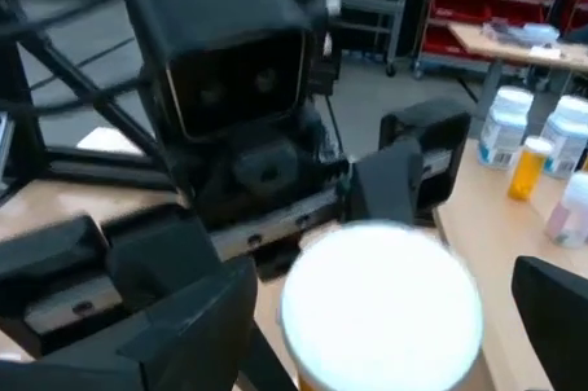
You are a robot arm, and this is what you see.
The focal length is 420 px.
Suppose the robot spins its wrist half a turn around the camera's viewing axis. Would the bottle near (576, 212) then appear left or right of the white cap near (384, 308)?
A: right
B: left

B

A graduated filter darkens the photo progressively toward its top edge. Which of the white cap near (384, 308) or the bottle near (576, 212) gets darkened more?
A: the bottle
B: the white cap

A

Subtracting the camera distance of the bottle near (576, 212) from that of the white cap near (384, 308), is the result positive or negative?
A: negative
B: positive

A

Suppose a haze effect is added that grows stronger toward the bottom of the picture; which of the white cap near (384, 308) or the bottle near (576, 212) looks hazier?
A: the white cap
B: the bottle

A

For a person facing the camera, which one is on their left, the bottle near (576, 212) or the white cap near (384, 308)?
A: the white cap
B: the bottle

B

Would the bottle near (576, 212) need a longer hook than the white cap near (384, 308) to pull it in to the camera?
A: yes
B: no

A

